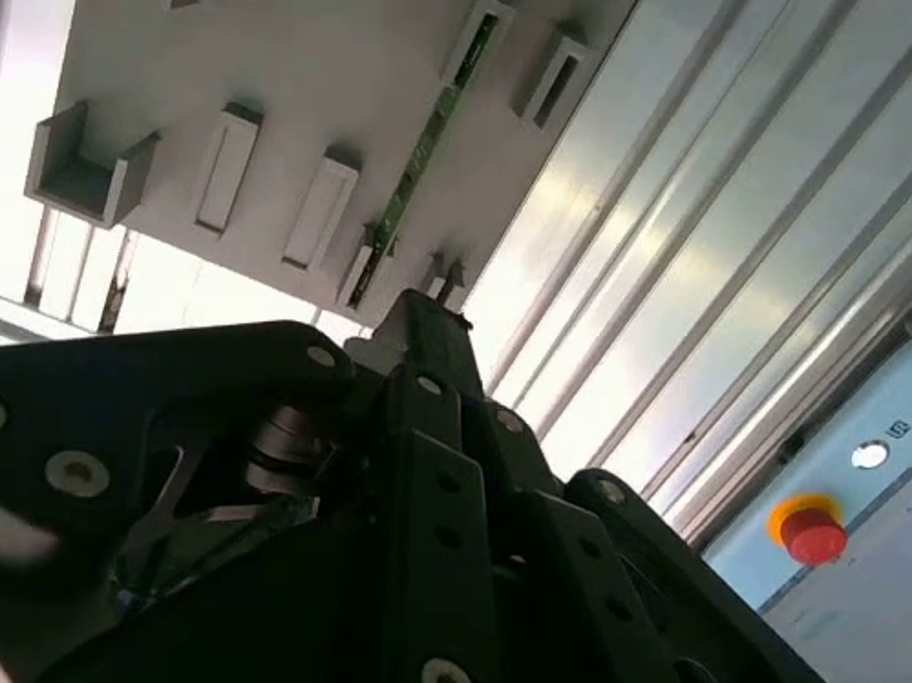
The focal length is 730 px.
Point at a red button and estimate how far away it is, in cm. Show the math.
Location: (812, 534)
Opposite edges: (800, 509), (827, 563)
Size in the image = √((827 − 800)² + (563 − 509)²) = 60 px
True size ≈ 3.1 cm
Distance from the camera = focal length × true size ÷ size in the image = 730 × 3.1 ÷ 60 = 37.7 cm
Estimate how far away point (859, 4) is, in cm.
28.9
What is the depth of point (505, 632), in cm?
8.7
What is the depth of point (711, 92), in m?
0.308
